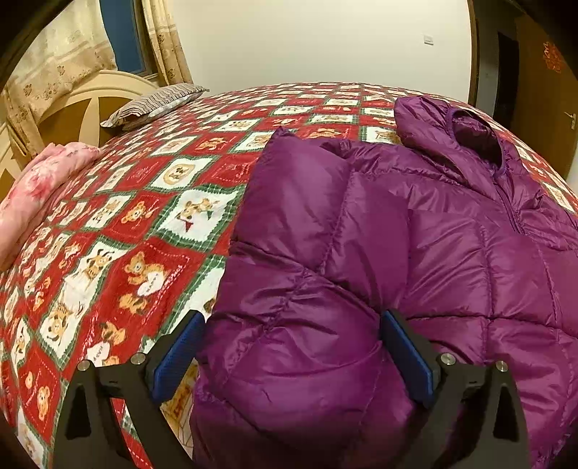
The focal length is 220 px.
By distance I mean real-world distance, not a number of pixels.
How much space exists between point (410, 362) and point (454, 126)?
0.306 meters

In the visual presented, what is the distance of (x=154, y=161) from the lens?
327 millimetres

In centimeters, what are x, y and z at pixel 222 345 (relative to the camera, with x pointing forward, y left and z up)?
(8.9, 3.0, -4.3)

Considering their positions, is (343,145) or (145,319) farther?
(343,145)

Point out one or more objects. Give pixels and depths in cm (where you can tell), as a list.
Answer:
- purple hooded puffer jacket [415,231]: 12.5 cm
- cream headboard [69,105]
- striped pillow [152,105]: 78.5 cm
- pink folded blanket [33,195]

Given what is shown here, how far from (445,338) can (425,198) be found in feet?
0.342

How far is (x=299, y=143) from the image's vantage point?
13.4cm

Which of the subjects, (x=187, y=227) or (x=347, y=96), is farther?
(x=347, y=96)

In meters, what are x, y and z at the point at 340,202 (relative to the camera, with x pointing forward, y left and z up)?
(0.118, -0.027, 0.026)

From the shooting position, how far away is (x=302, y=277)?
0.099 metres

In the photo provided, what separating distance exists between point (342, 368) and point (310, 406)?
0.022 metres

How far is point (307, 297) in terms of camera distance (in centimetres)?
9.5

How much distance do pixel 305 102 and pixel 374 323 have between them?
0.558 meters

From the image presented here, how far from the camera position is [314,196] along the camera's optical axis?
4.52 inches

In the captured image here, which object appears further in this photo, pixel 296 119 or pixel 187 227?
pixel 296 119

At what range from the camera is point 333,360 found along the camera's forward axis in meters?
0.084

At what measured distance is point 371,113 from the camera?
0.370m

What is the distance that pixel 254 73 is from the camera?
1471 mm
